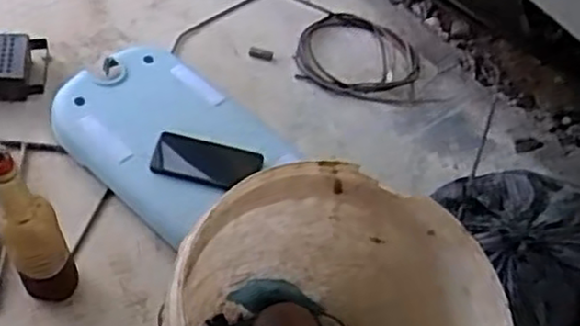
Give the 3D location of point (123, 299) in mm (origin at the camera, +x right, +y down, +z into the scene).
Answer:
(-236, 194, 974)

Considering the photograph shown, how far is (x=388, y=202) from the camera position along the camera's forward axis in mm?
761

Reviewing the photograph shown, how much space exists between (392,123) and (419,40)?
24.5 cm

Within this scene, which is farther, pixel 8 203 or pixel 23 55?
pixel 23 55

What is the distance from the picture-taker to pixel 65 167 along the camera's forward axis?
108.7cm

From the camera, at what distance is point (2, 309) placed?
92.0 cm

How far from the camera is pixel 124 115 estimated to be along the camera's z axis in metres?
1.10

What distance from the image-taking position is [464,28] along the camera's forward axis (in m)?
1.48

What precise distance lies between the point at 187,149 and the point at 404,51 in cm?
52.5

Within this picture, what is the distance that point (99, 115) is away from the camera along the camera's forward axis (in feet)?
3.60

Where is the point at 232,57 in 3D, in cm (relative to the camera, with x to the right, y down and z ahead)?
(-11.0, -19.3, 132.6)

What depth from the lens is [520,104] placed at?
4.585 ft

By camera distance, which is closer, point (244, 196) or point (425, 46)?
point (244, 196)

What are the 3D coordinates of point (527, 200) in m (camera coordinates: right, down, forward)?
(0.328, 0.057, 1.085)

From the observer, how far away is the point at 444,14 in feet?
4.91

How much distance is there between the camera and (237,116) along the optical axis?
1.17 meters

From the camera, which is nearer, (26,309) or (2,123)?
(26,309)

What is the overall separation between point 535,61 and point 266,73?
507 millimetres

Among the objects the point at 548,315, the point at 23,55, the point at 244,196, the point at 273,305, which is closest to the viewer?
the point at 244,196

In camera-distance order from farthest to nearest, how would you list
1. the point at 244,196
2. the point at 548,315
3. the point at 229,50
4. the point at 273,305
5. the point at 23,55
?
the point at 229,50, the point at 23,55, the point at 548,315, the point at 273,305, the point at 244,196

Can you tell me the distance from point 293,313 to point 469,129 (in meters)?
0.59

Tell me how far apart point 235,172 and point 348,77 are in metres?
0.37

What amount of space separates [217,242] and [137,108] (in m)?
0.44
